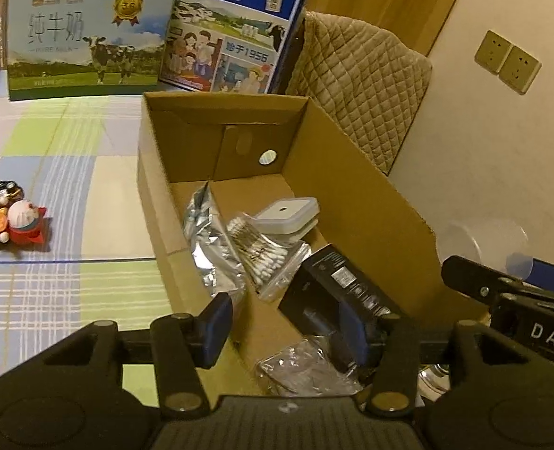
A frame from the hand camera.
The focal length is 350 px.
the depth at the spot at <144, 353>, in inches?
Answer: 3.5 inches.
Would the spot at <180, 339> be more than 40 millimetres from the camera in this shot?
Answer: Yep.
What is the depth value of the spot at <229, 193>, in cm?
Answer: 45.1 centimetres.
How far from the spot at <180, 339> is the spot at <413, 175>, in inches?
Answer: 36.3 inches.
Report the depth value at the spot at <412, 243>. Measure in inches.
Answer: 12.5 inches.
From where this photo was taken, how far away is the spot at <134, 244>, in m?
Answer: 0.352 metres.
